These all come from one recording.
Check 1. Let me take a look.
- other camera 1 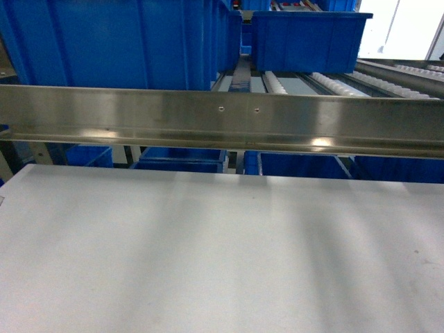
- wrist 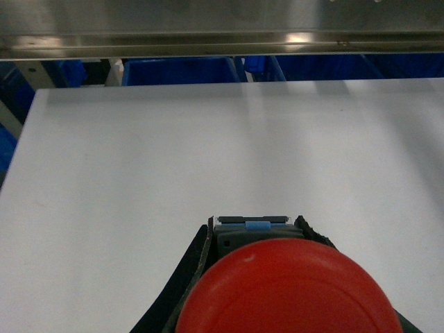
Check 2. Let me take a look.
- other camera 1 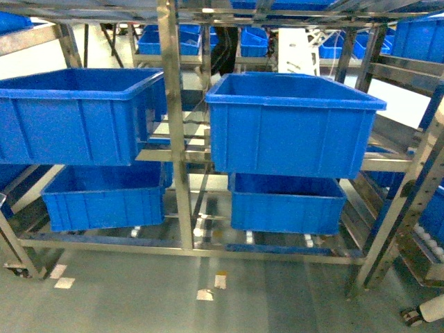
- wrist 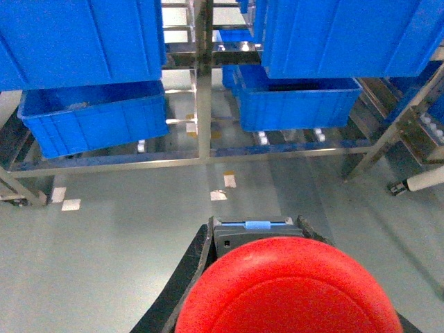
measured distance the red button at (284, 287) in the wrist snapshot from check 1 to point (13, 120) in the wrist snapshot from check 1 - 0.690 m
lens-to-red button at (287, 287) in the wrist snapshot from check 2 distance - 0.060 m
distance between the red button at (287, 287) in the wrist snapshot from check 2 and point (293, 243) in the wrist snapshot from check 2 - 0.010 m
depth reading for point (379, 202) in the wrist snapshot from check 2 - 1.220 m
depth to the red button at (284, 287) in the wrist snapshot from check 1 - 0.063 m
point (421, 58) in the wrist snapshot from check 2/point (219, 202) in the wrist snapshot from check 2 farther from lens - Point (219, 202) in the wrist snapshot from check 2
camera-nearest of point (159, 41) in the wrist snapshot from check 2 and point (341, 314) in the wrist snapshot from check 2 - Point (341, 314) in the wrist snapshot from check 2
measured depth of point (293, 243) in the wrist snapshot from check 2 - 0.065 m
